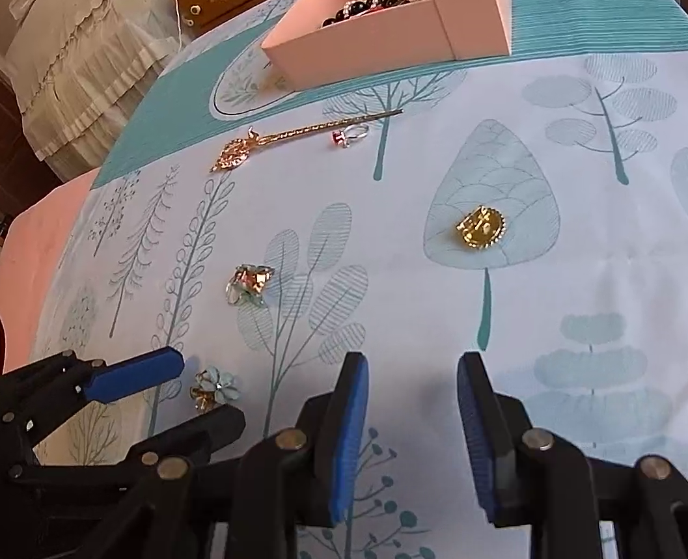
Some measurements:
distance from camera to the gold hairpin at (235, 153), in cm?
27.5

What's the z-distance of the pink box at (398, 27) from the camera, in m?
0.210

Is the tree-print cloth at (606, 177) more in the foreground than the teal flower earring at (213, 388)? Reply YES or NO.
YES

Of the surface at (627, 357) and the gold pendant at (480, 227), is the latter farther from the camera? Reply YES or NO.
YES

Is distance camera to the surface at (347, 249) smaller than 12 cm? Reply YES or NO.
NO

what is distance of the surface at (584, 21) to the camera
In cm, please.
18.6

